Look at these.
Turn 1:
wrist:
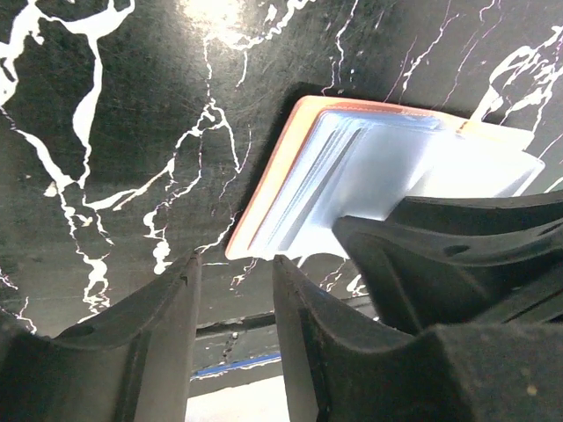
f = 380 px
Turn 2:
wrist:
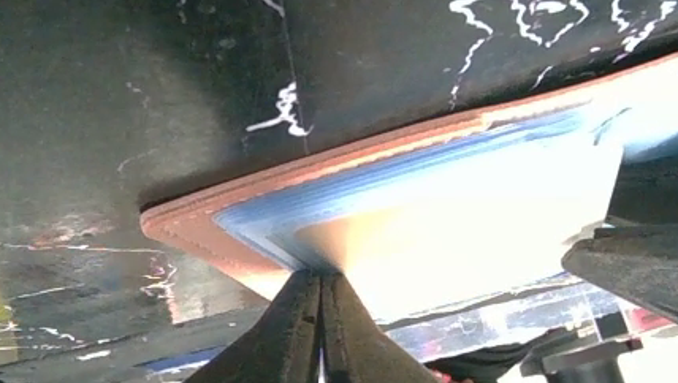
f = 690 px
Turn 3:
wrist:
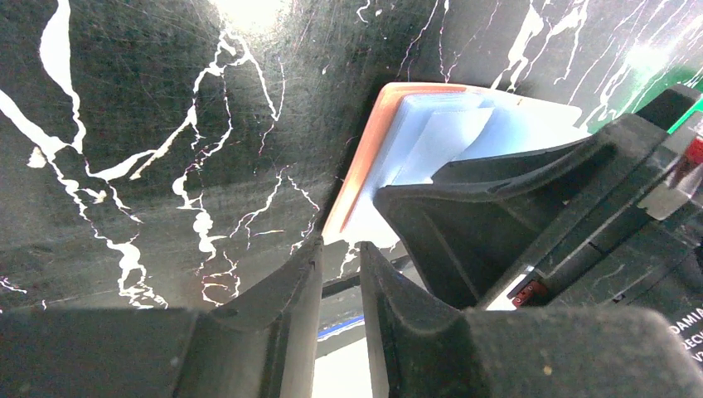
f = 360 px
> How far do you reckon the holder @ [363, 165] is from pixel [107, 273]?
~0.127 m
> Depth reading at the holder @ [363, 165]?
~0.179 m
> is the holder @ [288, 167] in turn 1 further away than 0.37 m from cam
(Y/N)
N
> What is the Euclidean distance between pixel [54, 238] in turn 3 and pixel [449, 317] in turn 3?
~0.146 m
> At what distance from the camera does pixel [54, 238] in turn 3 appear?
~0.134 m
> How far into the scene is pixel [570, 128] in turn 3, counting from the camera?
~0.258 m
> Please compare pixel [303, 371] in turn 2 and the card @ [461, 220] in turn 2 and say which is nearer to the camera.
pixel [303, 371] in turn 2
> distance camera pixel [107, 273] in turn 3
~0.158 m
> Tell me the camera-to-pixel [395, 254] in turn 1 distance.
~0.177 m
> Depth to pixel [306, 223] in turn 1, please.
~0.212 m
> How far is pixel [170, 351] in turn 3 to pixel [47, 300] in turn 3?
~0.168 m
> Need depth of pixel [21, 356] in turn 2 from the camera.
~0.211 m
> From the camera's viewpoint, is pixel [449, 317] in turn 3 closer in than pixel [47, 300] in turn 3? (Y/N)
Y
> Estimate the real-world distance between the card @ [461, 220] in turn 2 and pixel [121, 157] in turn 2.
~0.071 m
